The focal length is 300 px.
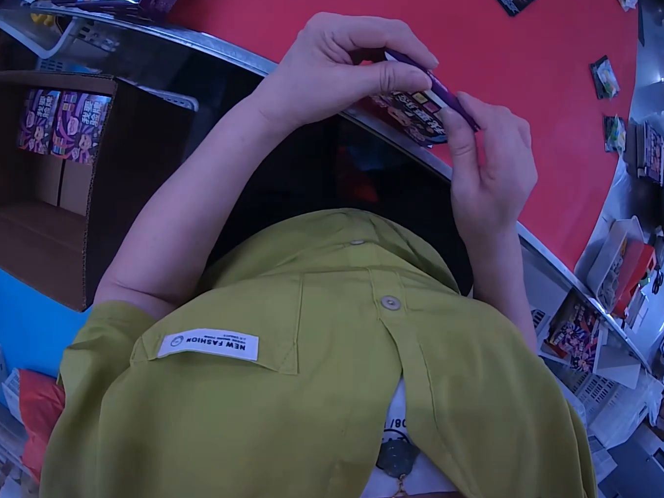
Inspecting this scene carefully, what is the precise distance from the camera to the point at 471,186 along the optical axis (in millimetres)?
187

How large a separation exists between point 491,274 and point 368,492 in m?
0.190

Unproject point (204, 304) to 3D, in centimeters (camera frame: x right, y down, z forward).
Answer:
(-7.2, 3.1, 15.8)

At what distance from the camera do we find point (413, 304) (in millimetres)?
189

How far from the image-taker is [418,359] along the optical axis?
0.532 ft

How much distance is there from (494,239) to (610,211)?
39.4 cm

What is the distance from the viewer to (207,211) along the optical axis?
0.213 metres

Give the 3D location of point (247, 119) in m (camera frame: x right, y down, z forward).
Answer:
(-0.058, -0.088, 0.187)

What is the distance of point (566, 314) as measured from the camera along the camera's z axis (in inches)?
31.20

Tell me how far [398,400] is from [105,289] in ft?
0.792

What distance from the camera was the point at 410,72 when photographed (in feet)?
0.523

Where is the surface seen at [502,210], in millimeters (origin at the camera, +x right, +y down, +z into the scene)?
(113, -25, 178)

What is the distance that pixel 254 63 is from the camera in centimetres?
22.8

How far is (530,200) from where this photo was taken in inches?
13.93

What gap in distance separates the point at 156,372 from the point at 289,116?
0.559ft

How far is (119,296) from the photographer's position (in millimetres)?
198

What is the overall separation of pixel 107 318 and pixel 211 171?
13.6 centimetres
